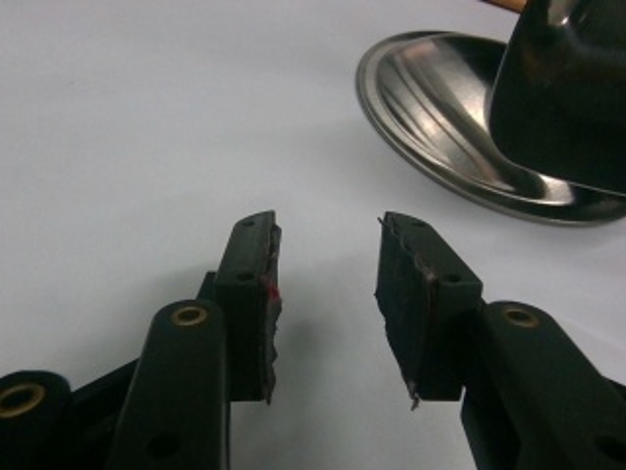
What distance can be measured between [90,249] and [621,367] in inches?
6.78

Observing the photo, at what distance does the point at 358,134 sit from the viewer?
18.9 cm

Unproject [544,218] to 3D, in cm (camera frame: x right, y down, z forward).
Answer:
(9.2, -0.7, 17.4)

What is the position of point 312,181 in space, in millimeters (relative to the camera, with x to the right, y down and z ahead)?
(-1, -21, 165)

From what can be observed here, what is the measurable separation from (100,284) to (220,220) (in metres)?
0.043

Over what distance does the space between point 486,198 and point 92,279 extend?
146 millimetres

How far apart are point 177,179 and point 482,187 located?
0.395 feet

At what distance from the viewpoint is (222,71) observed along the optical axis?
0.199m

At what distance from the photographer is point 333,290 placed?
0.448 ft

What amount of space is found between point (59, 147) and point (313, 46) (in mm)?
140

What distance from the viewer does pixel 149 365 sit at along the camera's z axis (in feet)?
0.194

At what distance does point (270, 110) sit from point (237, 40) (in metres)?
0.059

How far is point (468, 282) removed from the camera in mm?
72

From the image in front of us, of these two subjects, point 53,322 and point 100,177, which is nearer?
point 53,322

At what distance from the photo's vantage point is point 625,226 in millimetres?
185

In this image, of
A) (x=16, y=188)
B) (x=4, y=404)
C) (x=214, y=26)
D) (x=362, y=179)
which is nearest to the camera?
(x=4, y=404)

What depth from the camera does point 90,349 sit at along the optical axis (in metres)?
0.110

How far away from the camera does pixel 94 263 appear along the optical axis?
12.5 cm

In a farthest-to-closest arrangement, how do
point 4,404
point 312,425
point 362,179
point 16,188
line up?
1. point 362,179
2. point 16,188
3. point 312,425
4. point 4,404

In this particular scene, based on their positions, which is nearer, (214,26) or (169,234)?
(169,234)

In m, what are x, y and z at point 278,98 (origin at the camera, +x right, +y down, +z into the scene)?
(-0.016, -0.062, 0.194)

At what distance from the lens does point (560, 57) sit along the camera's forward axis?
0.396ft

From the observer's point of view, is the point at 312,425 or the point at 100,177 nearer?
the point at 312,425
